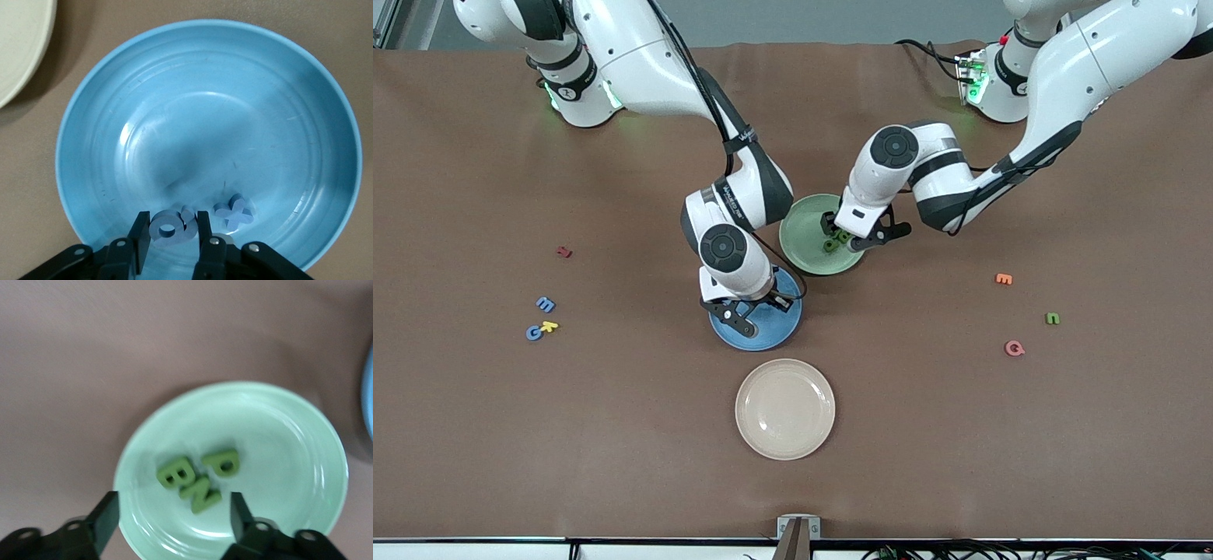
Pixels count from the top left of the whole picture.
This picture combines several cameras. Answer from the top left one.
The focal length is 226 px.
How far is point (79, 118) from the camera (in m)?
0.14
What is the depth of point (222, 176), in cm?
16.9
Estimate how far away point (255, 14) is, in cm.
14.3
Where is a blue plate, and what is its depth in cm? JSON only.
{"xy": [204, 99], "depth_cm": 15.4}
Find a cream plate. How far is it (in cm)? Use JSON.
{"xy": [17, 41], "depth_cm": 14.7}
